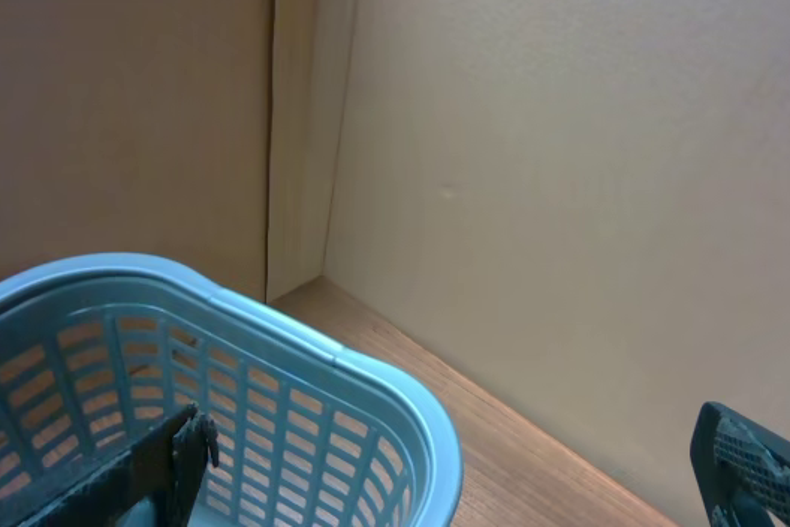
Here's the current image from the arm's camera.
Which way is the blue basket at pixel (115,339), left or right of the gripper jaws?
Left
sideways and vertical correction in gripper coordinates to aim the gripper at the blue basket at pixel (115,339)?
Left: 24.1 cm, down: 13.2 cm
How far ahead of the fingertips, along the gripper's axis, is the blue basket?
About 21.4 cm
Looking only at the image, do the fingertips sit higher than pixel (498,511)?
Yes
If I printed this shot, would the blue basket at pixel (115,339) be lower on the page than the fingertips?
No
